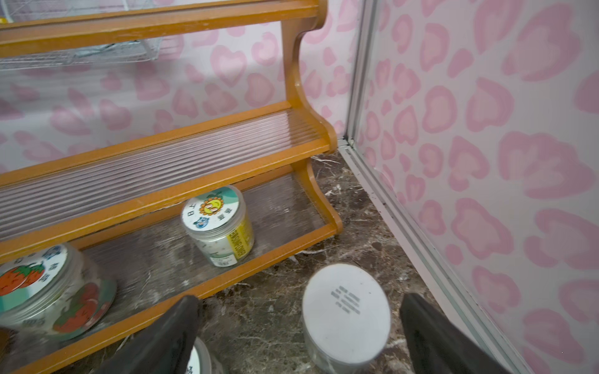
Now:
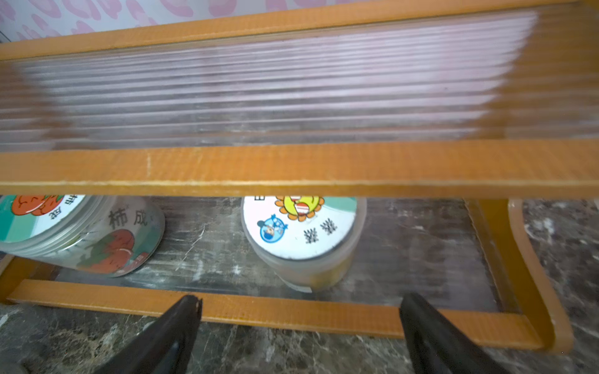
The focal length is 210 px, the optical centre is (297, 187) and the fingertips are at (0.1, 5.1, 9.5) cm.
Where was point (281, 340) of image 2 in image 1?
[228, 300]
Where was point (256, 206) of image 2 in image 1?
[190, 217]
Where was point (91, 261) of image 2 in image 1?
[67, 315]
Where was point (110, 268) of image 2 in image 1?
[81, 321]
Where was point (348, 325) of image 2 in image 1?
[260, 264]
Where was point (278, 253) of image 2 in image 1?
[207, 229]
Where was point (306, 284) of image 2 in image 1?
[230, 253]
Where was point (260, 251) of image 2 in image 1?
[198, 235]
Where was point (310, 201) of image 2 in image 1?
[217, 205]
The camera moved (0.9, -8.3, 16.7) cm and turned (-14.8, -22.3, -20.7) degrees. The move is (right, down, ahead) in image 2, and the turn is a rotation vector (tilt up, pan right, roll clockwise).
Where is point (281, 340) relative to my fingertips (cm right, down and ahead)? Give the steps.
Match in image 1: (228, 300)
Lens distortion: small
Corrected for the turn = (228, 300) rotated by (14.8, 22.3, 20.7) degrees = (292, 220)
Disparity in y = 220 - 340 = -120 px
Pixels from centre = 220 - 187 = 33 px
Depth = (focal length × move down - pixels from centre × move ahead) / disparity = (210 × (-8.3) - 33 × 16.7) / (-120) = (-1743 - 551.1) / (-120) = -2294.1 / (-120) = 19.1 cm
Right of the camera ≈ -1.4 cm
Down from the camera ≈ 13.0 cm
From the fingertips = (right, down, depth) - fingertips = (-1.4, 13.0, 19.1) - (0.1, 5.1, 9.5) = (-1.5, 7.9, 9.6) cm
Between the fingers? no
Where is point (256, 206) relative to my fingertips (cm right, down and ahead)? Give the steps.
Match in image 1: (190, 217)
Lens distortion: small
Corrected for the turn = (190, 217) rotated by (14.8, 22.3, 20.7) degrees = (284, 140)
Disparity in y = 140 - 206 = -66 px
Pixels from centre = 140 - 187 = -47 px
Depth = (focal length × move down - pixels from centre × move ahead) / disparity = (210 × (-8.3) - (-47) × 16.7) / (-66) = (-1743 - (-784.9)) / (-66) = -958.1 / (-66) = 14.5 cm
Right of the camera = (x - centre x) × depth / focal length = (256 - 297) × 14.5 / 210 = -2.8 cm
Down from the camera = (y - centre y) × depth / focal length = (206 - 187) × 14.5 / 210 = 1.3 cm
From the fingertips = (right, down, depth) - fingertips = (-2.8, 1.3, 14.5) - (0.1, 5.1, 9.5) = (-2.9, -3.8, 5.0) cm
Between the fingers? no
